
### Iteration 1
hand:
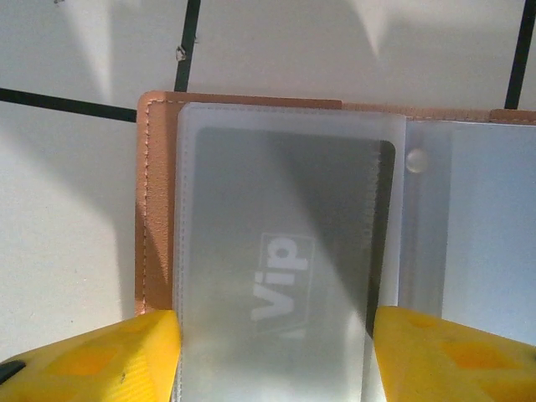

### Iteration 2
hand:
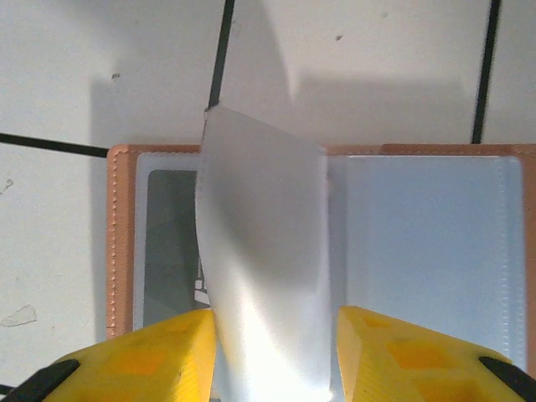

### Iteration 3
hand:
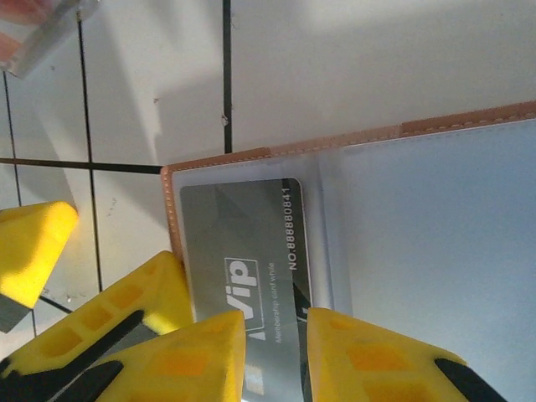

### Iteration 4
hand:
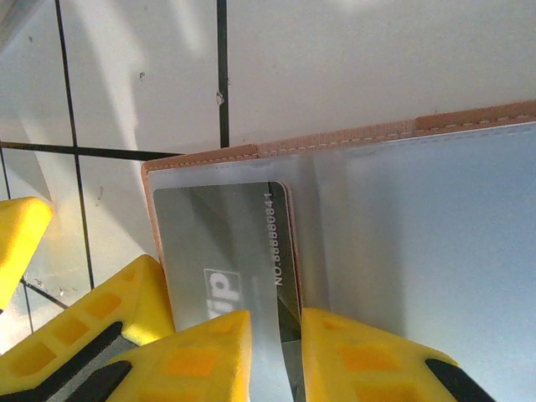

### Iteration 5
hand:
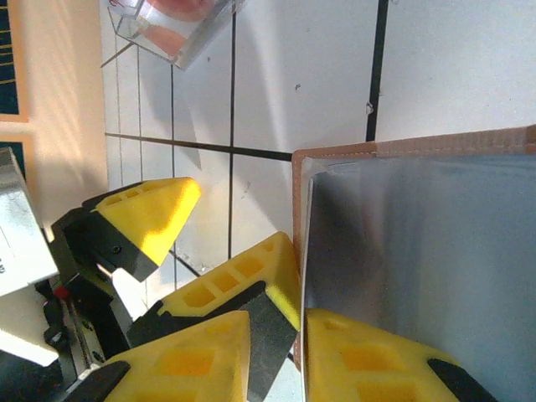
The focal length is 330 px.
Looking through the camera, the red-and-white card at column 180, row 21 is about 20.0 centimetres away.
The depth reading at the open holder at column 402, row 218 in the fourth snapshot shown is 7.5 centimetres.
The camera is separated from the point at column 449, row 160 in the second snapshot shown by 11.7 centimetres.
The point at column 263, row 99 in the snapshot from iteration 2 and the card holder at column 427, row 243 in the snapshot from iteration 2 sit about 7.9 centimetres from each other.
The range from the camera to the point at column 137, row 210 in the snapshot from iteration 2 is 12.3 centimetres.
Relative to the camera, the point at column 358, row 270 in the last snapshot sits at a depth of 11.3 centimetres.
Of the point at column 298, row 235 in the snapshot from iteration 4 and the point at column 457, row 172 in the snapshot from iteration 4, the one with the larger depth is the point at column 298, row 235 in the snapshot from iteration 4.
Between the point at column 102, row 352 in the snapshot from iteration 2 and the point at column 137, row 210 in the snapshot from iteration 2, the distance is 6.4 centimetres.
